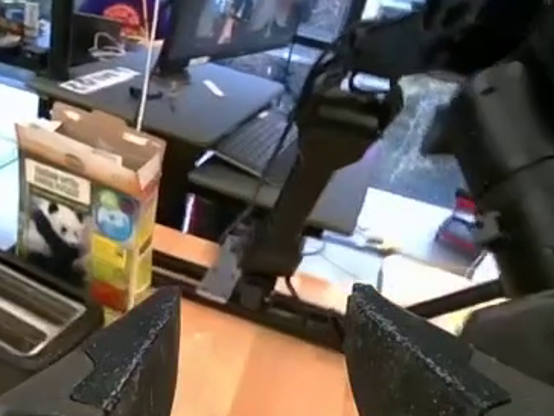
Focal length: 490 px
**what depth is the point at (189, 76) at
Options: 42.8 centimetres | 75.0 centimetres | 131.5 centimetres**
131.5 centimetres

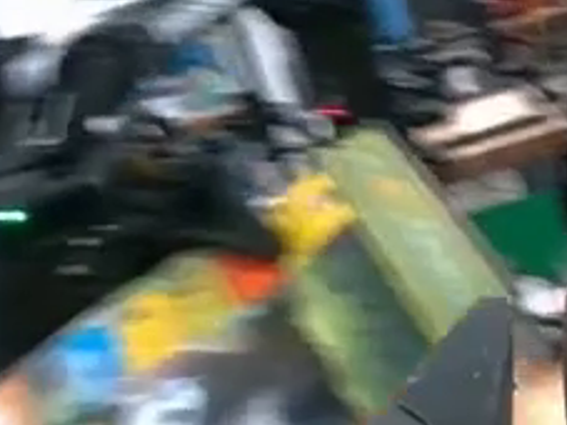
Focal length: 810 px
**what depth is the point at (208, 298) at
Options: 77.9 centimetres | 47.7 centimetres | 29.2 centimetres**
47.7 centimetres

